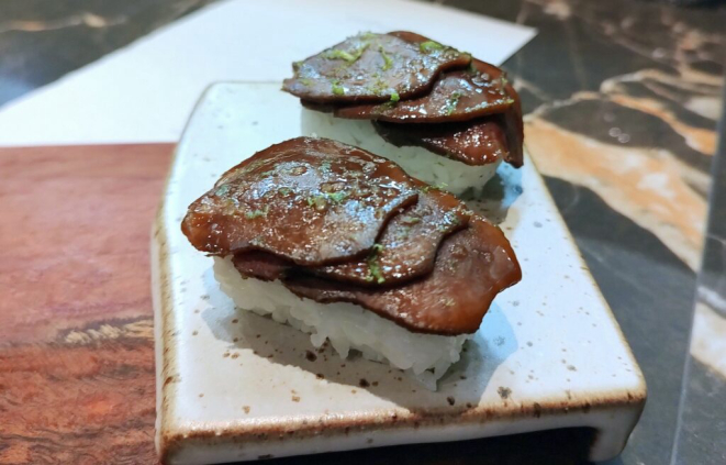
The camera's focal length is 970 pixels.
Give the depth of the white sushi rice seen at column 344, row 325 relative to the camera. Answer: 18.9 cm.
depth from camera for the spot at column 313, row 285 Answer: 18.4 cm.
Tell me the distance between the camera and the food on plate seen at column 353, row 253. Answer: 18.1 cm.
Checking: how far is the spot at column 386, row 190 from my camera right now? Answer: 19.5 cm.
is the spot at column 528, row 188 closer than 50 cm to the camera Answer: Yes.
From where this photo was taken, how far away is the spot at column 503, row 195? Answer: 24.3 cm.
